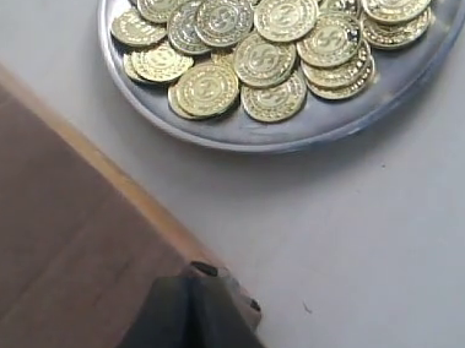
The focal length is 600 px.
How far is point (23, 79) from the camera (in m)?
0.38
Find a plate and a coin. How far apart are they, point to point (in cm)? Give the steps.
Plate: pixel (407, 70), depth ≈ 29.9 cm
Coin: pixel (285, 16), depth ≈ 33.3 cm
Offset in the image plane ≈ 6.5 cm
Depth offset = 33.3 − 29.9 = 3.4 cm
Total distance = √(offset in the image plane² + depth offset²) = √(6.5² + 3.4²) = 7.3 cm
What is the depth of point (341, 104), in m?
0.31
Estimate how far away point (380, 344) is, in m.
0.26
